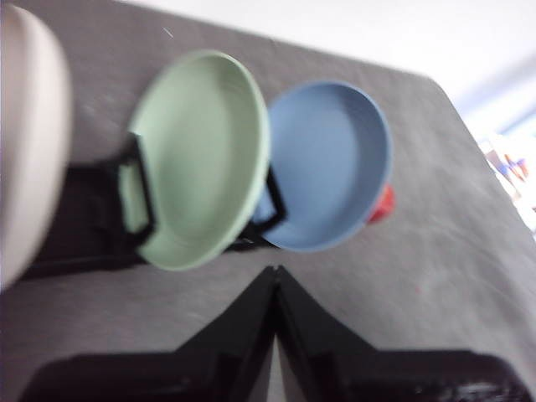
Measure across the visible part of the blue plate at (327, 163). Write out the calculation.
True span ≈ 18.5 cm
Opposite edges: (323, 248), (332, 83)
Apparent span = sqrt((332 - 323)^2 + (248 - 83)^2) = 165 px
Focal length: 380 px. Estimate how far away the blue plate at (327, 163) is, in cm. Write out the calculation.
Depth = focal length * true span / apparent span = 380 * 18.5 / 165 = 42.6 cm
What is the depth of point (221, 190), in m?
0.326
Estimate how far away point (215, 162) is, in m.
0.346
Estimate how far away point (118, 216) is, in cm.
37.8
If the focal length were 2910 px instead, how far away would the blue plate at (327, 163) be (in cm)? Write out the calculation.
Depth = focal length * true span / apparent span = 2910 * 18.5 / 165 = 326.3 cm
